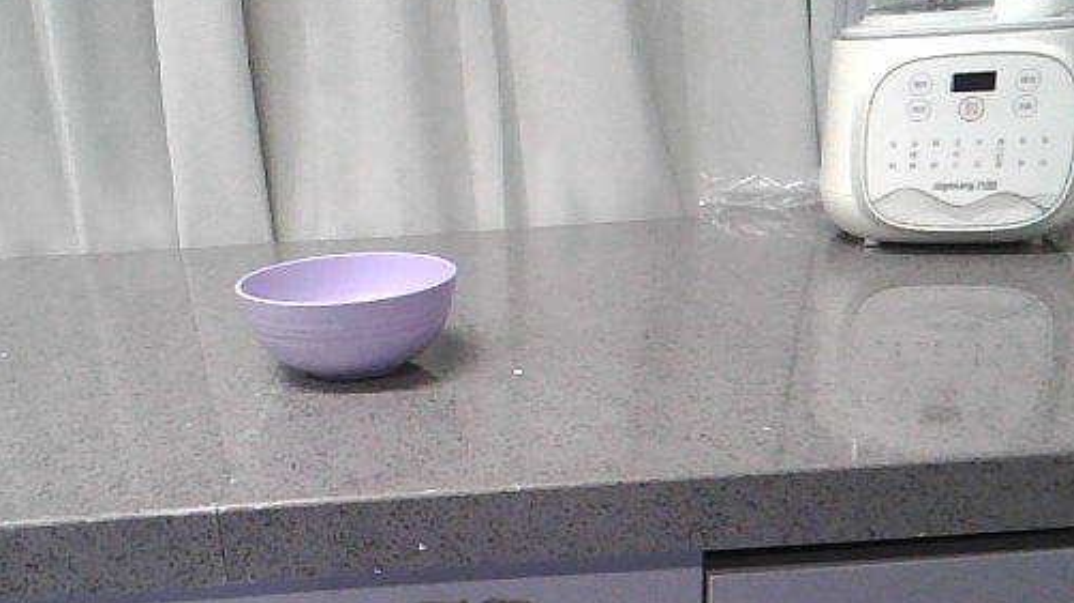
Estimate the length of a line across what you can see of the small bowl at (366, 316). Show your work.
Actual size ≈ 11.2 cm
Opposite edges: (251, 316), (446, 316)
Size in pixels = 446 - 251 = 195 px
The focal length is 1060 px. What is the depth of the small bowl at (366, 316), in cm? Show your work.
Distance from the camera = focal length × actual size / size in pixels = 1060 × 11.2 / 195 = 60.9 cm
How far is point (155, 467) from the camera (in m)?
0.528
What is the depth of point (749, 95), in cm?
106.3
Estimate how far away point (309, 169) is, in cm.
106.9
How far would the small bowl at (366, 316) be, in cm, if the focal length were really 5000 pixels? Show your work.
Distance from the camera = focal length × actual size / size in pixels = 5000 × 11.2 / 195 = 287.2 cm
